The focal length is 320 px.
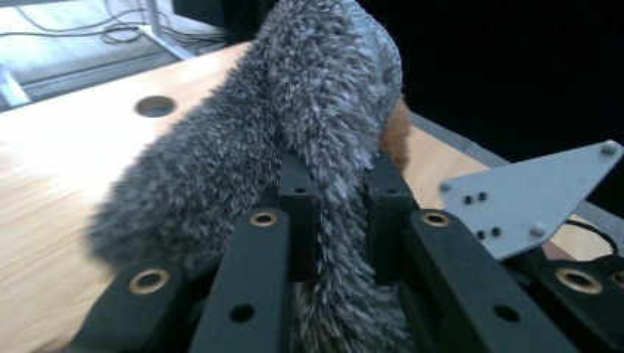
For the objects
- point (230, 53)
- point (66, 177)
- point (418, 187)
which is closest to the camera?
point (66, 177)

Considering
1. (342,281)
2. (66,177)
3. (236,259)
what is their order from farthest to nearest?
(66,177)
(342,281)
(236,259)

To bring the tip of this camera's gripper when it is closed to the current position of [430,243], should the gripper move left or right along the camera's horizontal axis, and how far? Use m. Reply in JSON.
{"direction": "right", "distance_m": 0.021}

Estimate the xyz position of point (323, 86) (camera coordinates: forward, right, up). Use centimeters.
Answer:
(10.2, 0.3, 2.9)

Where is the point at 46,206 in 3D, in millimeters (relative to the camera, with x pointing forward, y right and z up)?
(285, -239, -27)

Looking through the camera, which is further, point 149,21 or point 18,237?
point 149,21

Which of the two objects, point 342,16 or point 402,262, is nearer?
point 402,262

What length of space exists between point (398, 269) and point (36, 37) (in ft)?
7.477

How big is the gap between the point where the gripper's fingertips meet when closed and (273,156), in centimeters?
2.5

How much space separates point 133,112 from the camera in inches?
15.52

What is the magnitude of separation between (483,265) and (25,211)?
359mm

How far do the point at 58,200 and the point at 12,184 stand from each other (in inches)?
1.94

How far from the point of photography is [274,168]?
0.122 metres

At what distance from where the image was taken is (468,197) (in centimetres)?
17.2

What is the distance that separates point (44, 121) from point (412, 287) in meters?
0.445

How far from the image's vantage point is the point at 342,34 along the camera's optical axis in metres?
0.106

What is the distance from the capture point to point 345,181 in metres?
0.092

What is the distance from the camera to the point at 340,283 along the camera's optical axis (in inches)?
3.32

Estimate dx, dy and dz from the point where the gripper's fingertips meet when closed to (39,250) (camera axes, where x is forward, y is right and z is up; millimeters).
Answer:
(148, -225, -64)

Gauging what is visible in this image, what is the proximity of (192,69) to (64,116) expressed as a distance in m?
0.183

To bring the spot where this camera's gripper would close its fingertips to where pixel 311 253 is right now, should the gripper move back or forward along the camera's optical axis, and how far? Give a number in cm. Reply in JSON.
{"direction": "back", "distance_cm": 2.1}

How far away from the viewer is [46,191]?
295mm

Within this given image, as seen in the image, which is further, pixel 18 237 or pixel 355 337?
pixel 18 237

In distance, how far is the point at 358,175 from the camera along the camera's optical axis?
0.305 feet

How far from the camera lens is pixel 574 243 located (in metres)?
0.340

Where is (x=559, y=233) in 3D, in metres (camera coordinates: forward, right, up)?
(0.348, 0.273, -0.062)

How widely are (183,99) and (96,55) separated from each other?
161.8 cm
